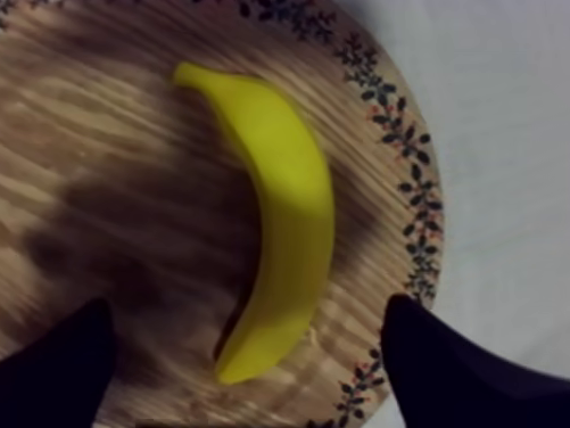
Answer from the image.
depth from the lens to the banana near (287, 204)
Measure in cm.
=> 17.6 centimeters.
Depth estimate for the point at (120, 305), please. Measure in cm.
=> 19.3 centimeters.
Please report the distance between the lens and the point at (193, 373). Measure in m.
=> 0.206 meters.
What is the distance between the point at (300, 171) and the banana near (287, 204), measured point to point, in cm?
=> 1.4 centimeters.
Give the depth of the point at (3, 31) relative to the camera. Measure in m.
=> 0.155 meters.
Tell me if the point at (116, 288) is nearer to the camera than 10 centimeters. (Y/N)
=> N.
